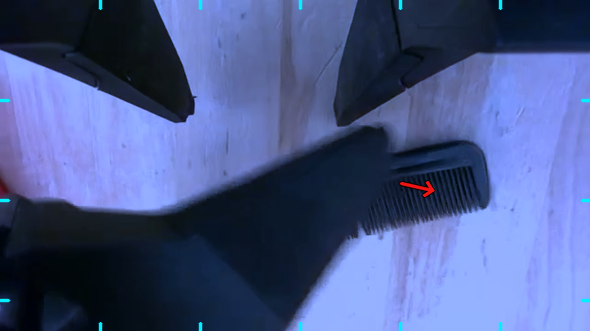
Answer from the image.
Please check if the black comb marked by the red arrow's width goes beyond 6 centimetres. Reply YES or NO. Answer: NO.
